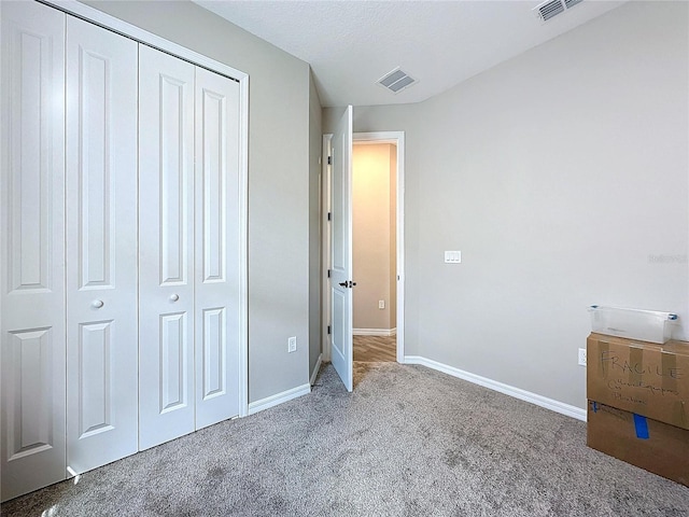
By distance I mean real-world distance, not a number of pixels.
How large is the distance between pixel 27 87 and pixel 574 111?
9.85 ft

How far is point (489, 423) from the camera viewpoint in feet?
6.32

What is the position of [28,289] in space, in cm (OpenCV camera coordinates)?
(-140, 14, 133)

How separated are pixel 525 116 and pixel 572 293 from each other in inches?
52.2

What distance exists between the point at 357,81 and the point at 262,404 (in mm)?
2668

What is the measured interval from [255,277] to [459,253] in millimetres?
1767

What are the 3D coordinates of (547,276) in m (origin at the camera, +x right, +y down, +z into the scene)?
(1.45, 0.13, 2.14)

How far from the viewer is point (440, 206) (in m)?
2.82

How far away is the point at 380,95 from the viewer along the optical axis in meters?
2.84

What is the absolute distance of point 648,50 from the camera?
170 cm

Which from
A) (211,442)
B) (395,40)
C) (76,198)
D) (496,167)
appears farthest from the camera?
(496,167)

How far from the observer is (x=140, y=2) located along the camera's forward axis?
156cm

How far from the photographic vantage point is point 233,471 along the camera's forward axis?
1.49m

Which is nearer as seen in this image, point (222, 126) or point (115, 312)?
point (115, 312)

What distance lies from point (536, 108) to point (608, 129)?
0.50m

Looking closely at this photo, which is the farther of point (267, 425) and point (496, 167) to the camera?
point (496, 167)

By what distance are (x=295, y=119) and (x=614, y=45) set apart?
6.76ft

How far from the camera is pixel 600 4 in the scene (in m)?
1.77

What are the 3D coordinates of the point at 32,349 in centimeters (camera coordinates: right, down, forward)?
(-140, 41, 135)

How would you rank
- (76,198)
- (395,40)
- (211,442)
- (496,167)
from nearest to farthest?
(76,198) < (211,442) < (395,40) < (496,167)

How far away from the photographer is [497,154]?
241cm

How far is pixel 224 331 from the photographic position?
1911mm
